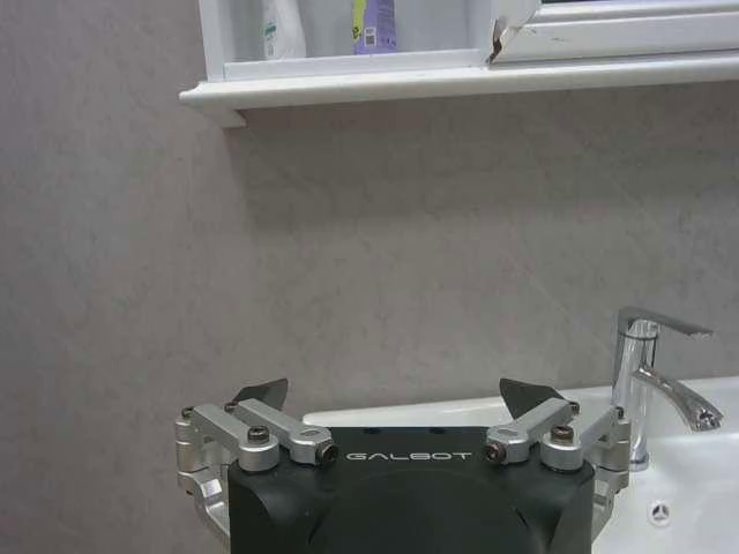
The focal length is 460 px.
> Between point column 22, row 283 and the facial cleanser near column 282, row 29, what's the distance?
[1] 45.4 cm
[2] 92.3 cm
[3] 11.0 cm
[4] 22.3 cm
1
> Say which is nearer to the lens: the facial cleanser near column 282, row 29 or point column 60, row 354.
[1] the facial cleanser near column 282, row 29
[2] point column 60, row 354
1
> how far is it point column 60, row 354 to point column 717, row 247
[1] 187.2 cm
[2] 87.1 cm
2
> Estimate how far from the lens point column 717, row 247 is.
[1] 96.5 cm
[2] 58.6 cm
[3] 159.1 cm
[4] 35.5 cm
2
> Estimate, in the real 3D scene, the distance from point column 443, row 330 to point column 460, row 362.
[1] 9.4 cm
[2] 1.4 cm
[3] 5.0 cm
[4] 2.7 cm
3
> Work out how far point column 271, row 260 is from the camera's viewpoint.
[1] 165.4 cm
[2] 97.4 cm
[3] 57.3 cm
3
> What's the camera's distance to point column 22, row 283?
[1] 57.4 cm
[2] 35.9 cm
1
